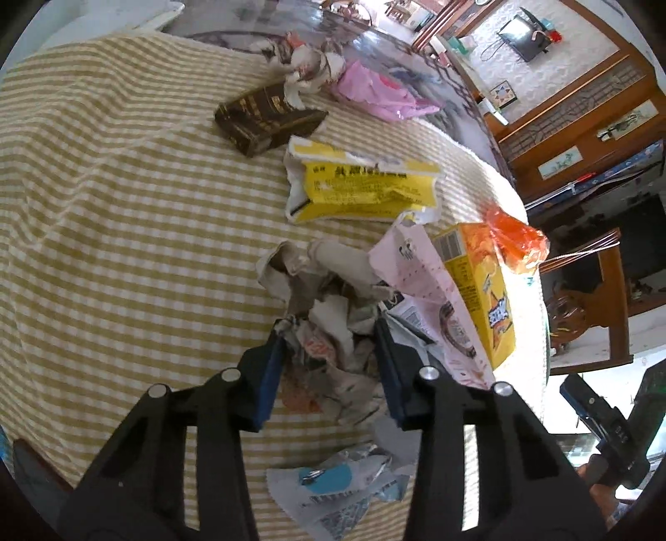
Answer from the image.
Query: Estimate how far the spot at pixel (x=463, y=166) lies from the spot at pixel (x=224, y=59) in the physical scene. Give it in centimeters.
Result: I'd say 31.5 centimetres.
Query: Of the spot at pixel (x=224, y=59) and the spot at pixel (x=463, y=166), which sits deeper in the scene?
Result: The more distant is the spot at pixel (x=463, y=166).
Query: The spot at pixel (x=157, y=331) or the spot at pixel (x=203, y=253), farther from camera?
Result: The spot at pixel (x=203, y=253) is the farther one.
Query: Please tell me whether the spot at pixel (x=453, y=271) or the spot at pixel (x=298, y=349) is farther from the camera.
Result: The spot at pixel (x=453, y=271) is further.
